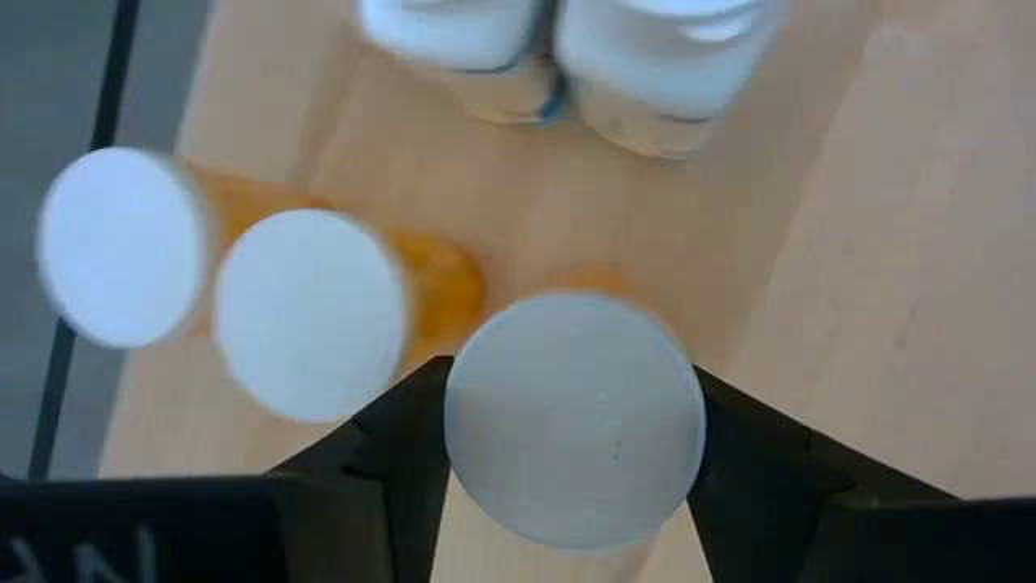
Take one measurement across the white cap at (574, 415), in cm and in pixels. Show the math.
True span ≈ 4.3 cm
Endpoints: (574, 293), (574, 549)
Span in pixels = 549 − 293 = 256 px
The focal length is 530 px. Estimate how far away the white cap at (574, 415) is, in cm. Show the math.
Depth = focal length × true span / span in pixels = 530 × 4.3 / 256 = 8.9 cm
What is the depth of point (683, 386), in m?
0.084
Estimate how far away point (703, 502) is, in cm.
8.6
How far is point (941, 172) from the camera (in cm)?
26.3
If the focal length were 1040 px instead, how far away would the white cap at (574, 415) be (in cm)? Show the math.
Depth = focal length × true span / span in pixels = 1040 × 4.3 / 256 = 17.5 cm
